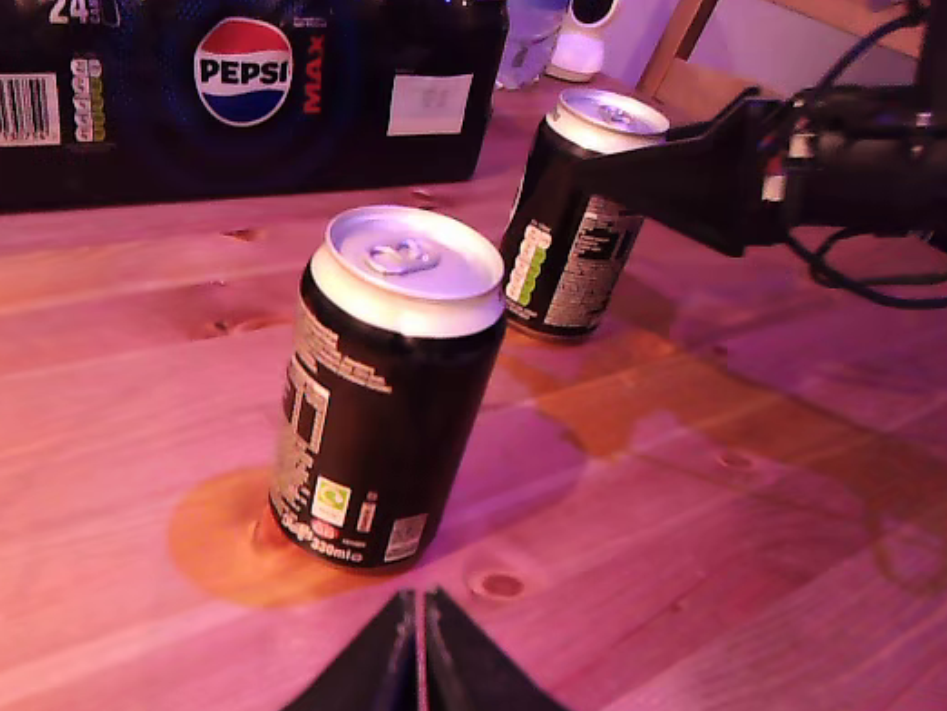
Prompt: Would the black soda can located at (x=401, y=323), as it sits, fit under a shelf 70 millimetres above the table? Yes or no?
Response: no

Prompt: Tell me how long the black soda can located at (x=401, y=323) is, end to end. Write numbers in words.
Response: one hundred eighteen millimetres

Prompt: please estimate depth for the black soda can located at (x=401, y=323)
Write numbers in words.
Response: two hundred twenty-one millimetres

